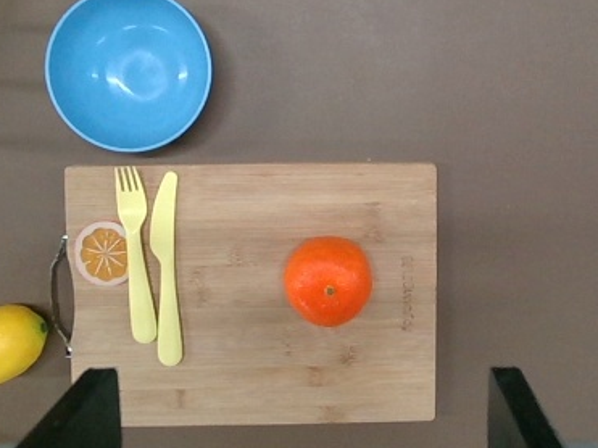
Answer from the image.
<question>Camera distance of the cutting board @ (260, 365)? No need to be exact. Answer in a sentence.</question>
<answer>I'd estimate 0.57 m.</answer>
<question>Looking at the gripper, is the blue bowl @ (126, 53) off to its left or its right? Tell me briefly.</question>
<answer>Left, I think.</answer>
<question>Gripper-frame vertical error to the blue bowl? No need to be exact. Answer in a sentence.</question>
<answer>Shift 0.11 m up to line up.</answer>
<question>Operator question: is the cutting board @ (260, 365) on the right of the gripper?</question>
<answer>no</answer>
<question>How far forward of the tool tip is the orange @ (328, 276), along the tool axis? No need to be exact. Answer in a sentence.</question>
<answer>The orange @ (328, 276) is 0.34 m ahead.</answer>
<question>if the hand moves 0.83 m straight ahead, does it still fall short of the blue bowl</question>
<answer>no</answer>
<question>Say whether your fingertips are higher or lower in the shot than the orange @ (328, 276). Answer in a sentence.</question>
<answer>In the shot, the fingertips appear lower than the orange @ (328, 276).</answer>
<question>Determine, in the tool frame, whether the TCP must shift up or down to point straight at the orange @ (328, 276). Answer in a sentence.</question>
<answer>Move down.</answer>
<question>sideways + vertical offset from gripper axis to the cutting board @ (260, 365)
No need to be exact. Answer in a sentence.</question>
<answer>You'd move 0.07 m left and 0.17 m down.</answer>
